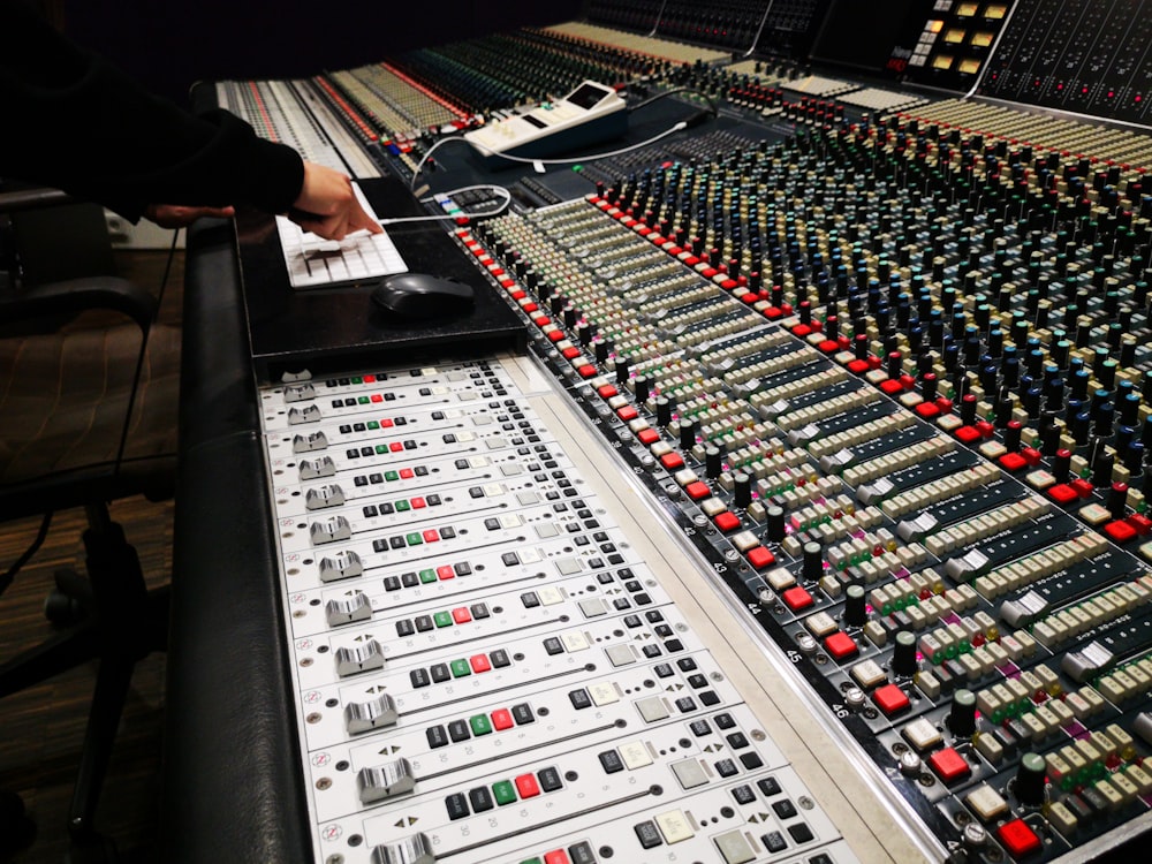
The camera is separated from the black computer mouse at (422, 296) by 4.1 feet.
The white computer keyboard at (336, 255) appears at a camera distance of 4.7 feet.
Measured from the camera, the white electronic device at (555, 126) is 5.7 feet away.
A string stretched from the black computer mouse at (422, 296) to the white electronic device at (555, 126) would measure 1.9 feet.
